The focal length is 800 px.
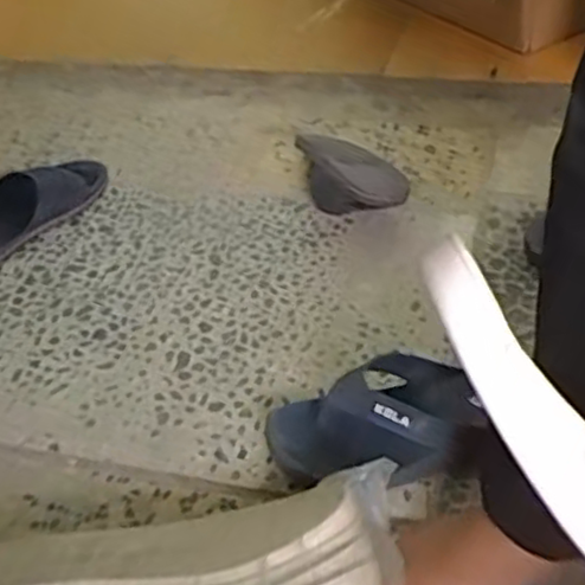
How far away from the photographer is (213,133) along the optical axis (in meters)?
1.131

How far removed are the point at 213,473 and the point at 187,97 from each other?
0.681 metres

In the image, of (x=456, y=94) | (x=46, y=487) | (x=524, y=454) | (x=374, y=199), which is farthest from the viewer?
(x=456, y=94)

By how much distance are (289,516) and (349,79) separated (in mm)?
779

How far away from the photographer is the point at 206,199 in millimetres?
1015

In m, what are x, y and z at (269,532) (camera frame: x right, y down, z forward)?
(-0.015, 0.167, 0.585)

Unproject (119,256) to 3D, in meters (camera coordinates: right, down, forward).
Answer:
(-0.199, -0.043, 0.951)

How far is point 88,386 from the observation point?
798 mm

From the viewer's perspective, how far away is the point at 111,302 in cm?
88.6

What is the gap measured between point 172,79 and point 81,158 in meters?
0.235

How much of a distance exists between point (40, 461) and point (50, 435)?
1.05 inches

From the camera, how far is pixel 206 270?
913 mm

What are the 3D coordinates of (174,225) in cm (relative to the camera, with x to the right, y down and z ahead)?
(-14.1, -8.2, 98.1)

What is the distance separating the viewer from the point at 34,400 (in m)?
0.792

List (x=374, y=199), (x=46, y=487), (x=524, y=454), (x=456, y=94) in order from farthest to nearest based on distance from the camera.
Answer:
(x=456, y=94)
(x=374, y=199)
(x=46, y=487)
(x=524, y=454)

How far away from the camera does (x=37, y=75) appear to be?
1322 millimetres

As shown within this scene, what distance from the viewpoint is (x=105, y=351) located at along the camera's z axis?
832 millimetres

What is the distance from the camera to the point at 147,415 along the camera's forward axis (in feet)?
2.506

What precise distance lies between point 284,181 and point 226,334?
271 millimetres

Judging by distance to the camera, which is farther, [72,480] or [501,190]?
[501,190]

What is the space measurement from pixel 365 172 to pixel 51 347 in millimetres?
377

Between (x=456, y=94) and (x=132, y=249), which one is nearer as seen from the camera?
(x=132, y=249)

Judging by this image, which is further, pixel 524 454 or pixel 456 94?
pixel 456 94
